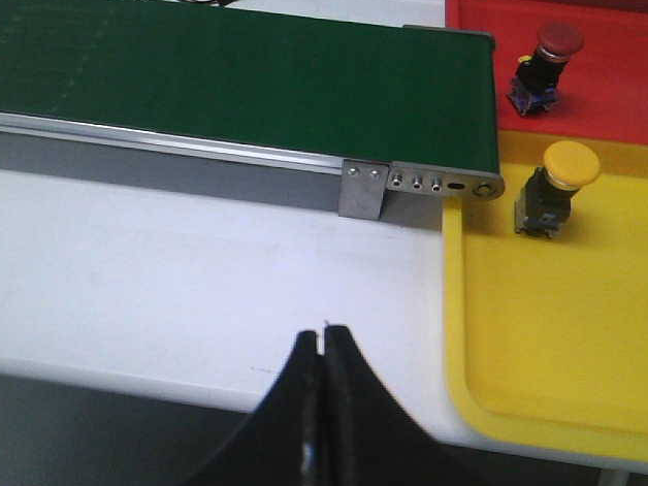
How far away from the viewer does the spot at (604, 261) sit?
Estimated at 39.5 cm.

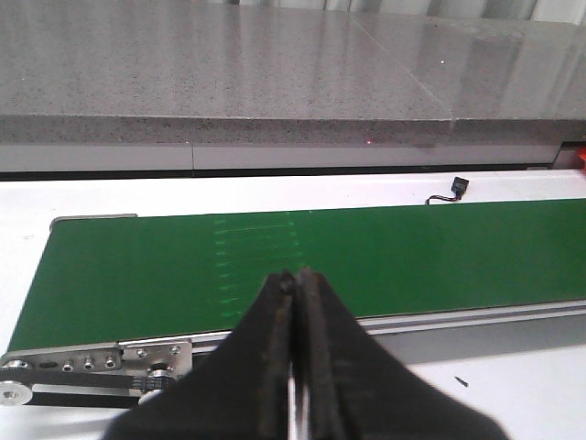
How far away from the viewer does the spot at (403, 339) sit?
Estimated at 44.6 cm.

